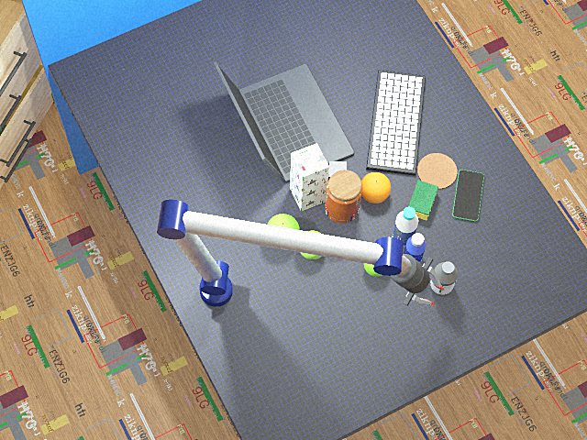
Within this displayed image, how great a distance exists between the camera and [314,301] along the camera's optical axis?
290.1cm

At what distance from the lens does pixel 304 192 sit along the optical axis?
290.8cm

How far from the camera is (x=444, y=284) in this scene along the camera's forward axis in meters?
2.837

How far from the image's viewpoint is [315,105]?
311.9cm

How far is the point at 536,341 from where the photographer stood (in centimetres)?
355.7

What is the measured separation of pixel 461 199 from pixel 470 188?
41mm

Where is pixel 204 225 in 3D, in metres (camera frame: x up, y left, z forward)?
(-0.011, 0.193, 2.512)

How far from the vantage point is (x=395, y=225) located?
289.5 cm

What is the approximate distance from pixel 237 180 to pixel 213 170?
69mm

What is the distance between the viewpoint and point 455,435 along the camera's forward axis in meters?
3.431

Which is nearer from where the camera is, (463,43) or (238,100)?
(238,100)

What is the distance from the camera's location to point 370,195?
2963 mm

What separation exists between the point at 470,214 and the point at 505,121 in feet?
3.165

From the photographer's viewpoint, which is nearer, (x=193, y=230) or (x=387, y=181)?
(x=193, y=230)

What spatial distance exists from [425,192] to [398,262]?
464 millimetres

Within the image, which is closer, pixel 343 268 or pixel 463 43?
pixel 343 268

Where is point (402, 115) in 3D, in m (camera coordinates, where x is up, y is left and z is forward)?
(0.277, -0.290, 3.105)
